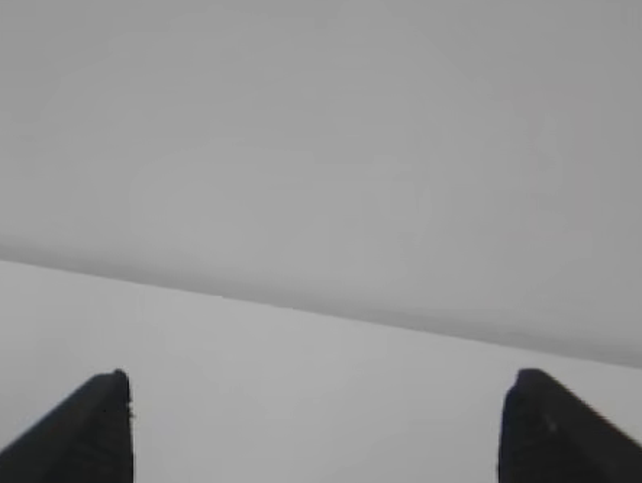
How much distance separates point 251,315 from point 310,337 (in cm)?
4.3

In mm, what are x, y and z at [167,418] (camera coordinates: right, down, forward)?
(-90, 103, 415)

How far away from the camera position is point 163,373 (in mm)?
437

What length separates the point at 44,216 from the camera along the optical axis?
1.774 feet

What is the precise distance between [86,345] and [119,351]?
24 millimetres

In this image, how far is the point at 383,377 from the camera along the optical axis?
448 millimetres

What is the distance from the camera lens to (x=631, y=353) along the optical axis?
0.496m

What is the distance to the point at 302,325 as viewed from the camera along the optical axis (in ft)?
1.545

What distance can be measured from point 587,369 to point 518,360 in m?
0.044

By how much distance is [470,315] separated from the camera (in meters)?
0.511

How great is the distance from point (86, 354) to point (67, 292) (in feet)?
0.195

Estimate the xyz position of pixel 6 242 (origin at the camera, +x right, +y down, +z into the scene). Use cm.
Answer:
(-25.4, 0.1, 57.6)

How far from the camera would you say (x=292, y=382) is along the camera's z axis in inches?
17.31

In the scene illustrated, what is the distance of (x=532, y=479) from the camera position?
0.103 m

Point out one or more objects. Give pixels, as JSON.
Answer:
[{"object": "pale grey wall", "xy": [315, 99]}]
